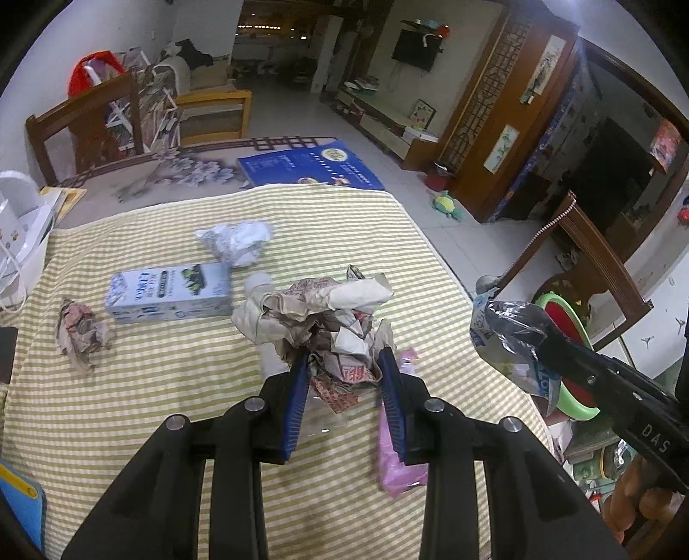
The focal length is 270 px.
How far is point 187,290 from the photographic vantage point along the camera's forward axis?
0.763ft

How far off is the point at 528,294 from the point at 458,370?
2.014 metres

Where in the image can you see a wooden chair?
[594, 258]

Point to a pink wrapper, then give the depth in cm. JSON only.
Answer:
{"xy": [396, 476], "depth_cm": 18.5}

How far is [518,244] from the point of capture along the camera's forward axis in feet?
7.296

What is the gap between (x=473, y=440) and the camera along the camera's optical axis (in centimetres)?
6.1

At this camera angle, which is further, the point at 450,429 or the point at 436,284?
the point at 436,284

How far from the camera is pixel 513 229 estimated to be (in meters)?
2.401

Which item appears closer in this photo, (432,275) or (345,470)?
(345,470)

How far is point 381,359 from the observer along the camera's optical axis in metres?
0.107

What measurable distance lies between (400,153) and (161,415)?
2.750 meters

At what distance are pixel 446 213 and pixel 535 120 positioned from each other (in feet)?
3.902

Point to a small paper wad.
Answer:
(82, 331)

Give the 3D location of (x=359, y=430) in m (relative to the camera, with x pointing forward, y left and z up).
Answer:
(0.234, -0.014, -0.137)

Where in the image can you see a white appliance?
(21, 223)

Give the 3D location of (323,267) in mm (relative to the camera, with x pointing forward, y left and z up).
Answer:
(345, 28, 30)

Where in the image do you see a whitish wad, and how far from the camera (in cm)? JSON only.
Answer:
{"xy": [237, 241], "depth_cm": 27.8}

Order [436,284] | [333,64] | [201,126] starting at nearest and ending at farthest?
[436,284], [201,126], [333,64]

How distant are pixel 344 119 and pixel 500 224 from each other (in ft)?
7.712

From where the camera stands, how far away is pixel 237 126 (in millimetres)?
1557

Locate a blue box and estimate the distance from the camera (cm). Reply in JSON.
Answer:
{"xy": [310, 166], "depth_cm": 48.3}

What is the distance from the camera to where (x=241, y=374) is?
0.775ft

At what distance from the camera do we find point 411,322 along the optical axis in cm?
33.0
